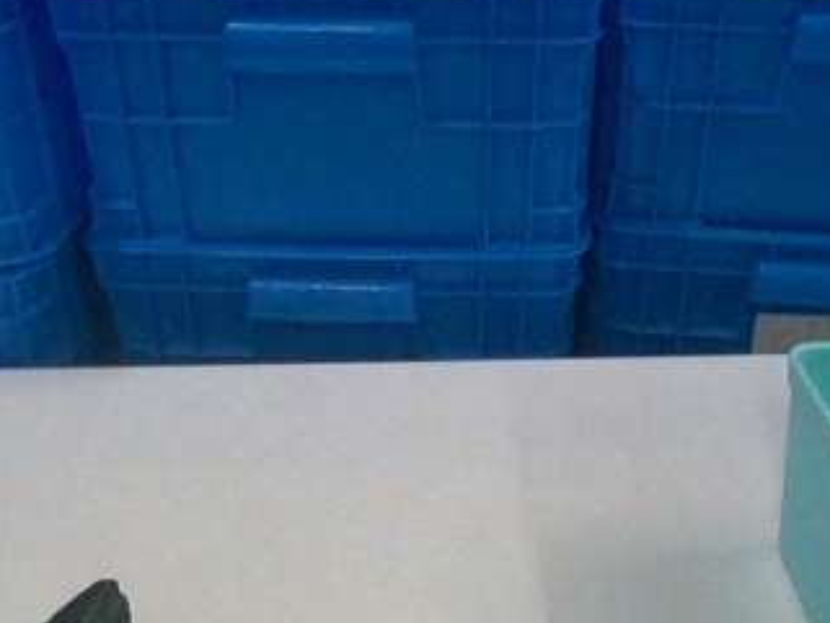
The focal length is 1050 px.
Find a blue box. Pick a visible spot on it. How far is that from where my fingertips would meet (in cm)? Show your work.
Where the fingertips would meet: pixel (565, 592), depth ~ 10.0 cm
Blue box: pixel (262, 107), depth ~ 59.8 cm
Forward = object depth - fingertip depth = 59.8 - 10.0 = 49.8 cm
Right of the fingertips ~ -13.0 cm
Down from the fingertips ~ -16.5 cm
Distance = sqrt(forward**2 + right**2 + down**2) = sqrt(49.8**2 + (-13.0)**2 + (-16.5)**2) = 54.0 cm
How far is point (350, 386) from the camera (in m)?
0.603
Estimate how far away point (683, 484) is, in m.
0.521
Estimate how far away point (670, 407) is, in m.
0.584
